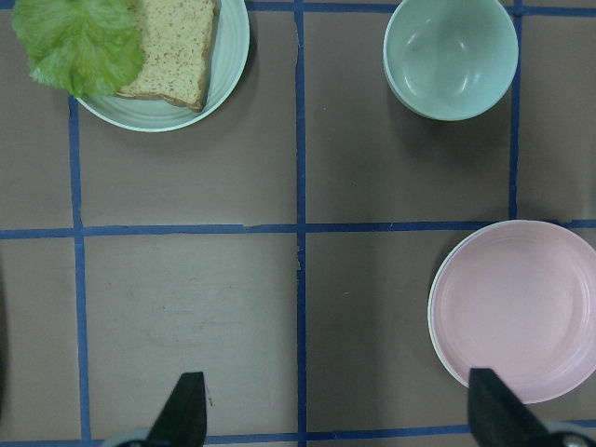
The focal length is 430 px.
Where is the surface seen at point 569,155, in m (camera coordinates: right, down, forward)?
(0.306, -0.077, 0.492)

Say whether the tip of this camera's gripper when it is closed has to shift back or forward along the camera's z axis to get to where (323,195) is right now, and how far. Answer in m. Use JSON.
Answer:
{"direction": "forward", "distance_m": 0.319}

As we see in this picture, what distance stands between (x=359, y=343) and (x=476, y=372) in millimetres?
362

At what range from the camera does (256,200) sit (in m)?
0.475

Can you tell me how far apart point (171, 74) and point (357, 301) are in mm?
313

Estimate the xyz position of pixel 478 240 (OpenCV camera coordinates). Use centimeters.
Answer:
(19.1, 2.0, 46.8)

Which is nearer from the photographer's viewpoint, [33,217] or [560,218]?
[33,217]

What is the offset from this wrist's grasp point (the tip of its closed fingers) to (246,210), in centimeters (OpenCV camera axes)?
(-7.3, -7.2, 31.5)

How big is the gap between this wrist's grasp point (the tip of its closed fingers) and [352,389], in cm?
36.2

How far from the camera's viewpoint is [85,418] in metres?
0.479

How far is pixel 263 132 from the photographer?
0.472m

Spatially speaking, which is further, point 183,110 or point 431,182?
point 431,182

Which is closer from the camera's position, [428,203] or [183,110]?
[183,110]

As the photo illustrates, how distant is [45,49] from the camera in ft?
1.363

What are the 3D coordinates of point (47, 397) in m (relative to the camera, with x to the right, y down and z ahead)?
(-0.283, 0.194, 0.476)

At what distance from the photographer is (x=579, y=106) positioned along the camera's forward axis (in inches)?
19.27

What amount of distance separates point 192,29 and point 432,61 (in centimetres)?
25.5

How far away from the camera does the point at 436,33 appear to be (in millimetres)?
461

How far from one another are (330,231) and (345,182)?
2.23 inches

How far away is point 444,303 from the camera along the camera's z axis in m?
0.482

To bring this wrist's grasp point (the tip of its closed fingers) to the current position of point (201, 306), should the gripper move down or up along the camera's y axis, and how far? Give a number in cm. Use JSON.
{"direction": "down", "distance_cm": 3.5}

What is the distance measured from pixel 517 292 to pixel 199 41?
17.41 inches

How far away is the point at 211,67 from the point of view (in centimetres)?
45.7

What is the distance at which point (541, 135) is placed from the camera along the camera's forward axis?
48.9 centimetres

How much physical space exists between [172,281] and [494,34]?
0.425 metres
